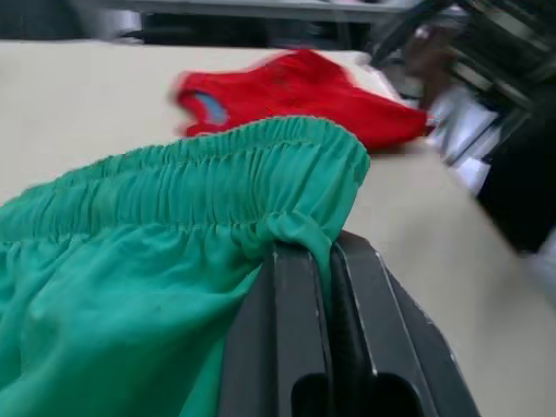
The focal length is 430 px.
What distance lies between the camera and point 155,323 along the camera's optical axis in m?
0.083

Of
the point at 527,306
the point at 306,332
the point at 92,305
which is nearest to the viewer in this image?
the point at 306,332

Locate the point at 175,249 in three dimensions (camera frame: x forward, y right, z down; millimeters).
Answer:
(105, -25, 10)

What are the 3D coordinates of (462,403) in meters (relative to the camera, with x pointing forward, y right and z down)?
(0.058, 0.025, 0.026)

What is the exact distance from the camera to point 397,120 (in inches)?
17.78

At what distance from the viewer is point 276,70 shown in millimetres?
549

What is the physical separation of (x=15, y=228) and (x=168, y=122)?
353 millimetres

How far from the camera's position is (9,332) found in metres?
0.104

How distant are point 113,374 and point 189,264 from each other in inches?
1.18

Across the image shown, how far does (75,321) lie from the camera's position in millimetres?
86

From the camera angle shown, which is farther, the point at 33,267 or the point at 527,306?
the point at 527,306

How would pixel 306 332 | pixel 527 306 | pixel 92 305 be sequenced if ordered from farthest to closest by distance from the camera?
pixel 527 306 → pixel 92 305 → pixel 306 332

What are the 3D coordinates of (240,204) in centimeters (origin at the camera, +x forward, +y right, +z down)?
(10.3, -0.9, -0.1)

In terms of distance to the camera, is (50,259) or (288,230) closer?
(288,230)

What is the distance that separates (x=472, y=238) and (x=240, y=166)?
0.881 feet

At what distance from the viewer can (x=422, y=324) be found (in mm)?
66

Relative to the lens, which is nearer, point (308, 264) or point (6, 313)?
point (308, 264)

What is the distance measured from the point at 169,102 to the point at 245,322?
499mm

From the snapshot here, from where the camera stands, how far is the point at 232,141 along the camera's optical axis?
0.116 m

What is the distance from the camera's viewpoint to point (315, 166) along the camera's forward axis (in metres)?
0.098

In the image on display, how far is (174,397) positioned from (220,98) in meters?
0.442

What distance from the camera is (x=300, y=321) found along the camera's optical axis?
6.3 cm

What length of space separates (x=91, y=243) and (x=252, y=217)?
0.165 feet
